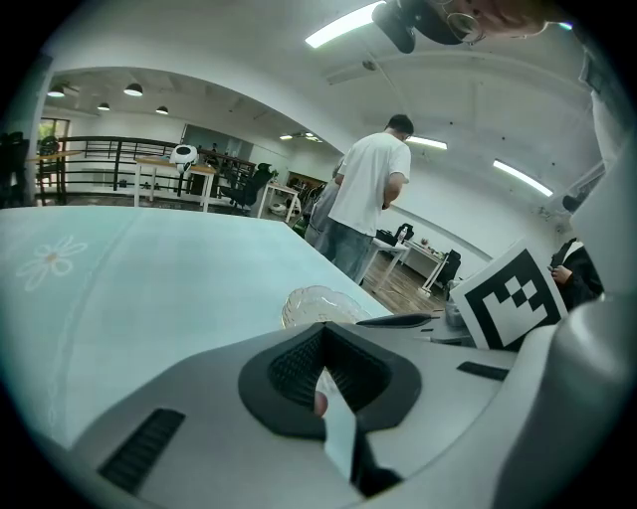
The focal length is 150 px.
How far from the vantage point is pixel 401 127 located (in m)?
0.73

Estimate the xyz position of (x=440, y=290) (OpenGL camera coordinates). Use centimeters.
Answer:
(300.5, -97.8, -311.5)

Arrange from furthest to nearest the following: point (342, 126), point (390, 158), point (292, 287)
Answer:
point (342, 126)
point (390, 158)
point (292, 287)

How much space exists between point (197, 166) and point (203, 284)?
2017 mm

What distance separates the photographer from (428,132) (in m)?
2.35

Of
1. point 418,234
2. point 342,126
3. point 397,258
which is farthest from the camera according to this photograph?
point 418,234

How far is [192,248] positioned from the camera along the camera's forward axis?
25.2 centimetres

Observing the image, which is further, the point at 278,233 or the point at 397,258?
the point at 397,258

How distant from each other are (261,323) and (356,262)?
79.9 cm

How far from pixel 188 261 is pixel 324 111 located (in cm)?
366.0

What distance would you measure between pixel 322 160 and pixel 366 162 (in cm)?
496.9

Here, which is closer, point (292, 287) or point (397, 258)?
point (292, 287)

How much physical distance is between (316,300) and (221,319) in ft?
0.47

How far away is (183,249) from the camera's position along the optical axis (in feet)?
0.78

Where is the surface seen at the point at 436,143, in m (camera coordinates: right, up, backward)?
(2.164, 2.021, -2.015)

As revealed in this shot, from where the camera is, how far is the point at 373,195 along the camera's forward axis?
793 mm

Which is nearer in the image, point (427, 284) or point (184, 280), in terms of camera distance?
point (184, 280)

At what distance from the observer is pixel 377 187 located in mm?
775

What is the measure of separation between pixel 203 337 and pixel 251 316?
6.8 centimetres

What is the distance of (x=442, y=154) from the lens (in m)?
2.67

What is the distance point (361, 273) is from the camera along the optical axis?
126.4cm

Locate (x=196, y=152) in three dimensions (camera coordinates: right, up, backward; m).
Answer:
(-1.410, 1.137, -1.239)

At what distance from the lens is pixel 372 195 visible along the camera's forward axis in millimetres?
794
